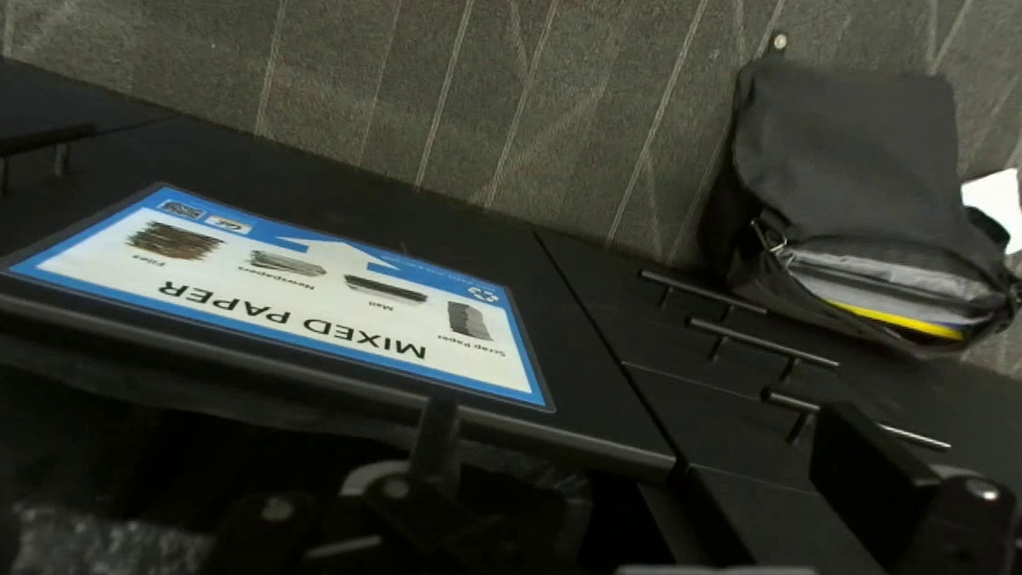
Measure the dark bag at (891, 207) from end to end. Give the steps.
Real size ≈ 47.9 cm
Opposite edges: (720, 163), (1010, 238)
Size in the image = √((1010 - 720)² + (238 - 163)²) = 300 px
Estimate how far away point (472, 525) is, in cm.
9.7
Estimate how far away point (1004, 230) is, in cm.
103.8
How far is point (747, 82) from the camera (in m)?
0.97
